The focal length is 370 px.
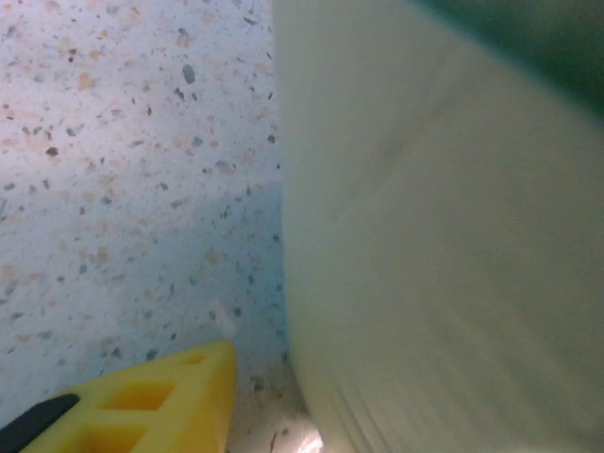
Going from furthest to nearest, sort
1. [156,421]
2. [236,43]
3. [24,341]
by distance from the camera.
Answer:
1. [236,43]
2. [24,341]
3. [156,421]

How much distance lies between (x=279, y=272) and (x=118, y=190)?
0.05 meters

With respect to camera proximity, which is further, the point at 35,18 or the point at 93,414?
the point at 35,18

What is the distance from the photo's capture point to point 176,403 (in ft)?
0.20

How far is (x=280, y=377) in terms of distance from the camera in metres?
0.10

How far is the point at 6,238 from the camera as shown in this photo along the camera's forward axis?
0.09 metres

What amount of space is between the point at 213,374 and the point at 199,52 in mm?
87

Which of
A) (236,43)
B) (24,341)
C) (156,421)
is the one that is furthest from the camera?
(236,43)

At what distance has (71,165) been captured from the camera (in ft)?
0.30

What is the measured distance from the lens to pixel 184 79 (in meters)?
0.10

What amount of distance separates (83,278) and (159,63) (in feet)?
0.20

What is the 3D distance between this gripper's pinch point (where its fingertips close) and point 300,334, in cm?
0.8

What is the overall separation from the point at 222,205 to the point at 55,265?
0.143 ft

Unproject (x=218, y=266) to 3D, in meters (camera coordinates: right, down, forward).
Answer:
(-0.023, 0.011, 0.102)

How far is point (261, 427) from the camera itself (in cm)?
10.1

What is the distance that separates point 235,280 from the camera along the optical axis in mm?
103

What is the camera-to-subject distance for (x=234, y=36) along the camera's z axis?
11.0 centimetres

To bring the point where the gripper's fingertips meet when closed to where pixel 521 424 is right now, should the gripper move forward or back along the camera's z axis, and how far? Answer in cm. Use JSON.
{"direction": "back", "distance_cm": 3.6}

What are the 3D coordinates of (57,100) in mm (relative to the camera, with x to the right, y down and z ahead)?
(-63, -32, 93)

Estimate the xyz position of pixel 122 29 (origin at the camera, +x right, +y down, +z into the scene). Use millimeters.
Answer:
(-49, -54, 100)

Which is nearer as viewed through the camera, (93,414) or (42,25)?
(93,414)

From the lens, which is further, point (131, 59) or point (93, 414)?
point (131, 59)

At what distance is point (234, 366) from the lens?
9.6 centimetres

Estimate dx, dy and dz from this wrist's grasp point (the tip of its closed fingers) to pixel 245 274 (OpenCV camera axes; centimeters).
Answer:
(-1.7, -2.1, 1.1)

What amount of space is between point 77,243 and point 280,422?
0.07 metres

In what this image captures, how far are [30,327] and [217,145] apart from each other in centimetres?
6.5

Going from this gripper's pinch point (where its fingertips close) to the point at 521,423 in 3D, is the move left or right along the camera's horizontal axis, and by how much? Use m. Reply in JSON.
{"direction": "right", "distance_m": 0.033}
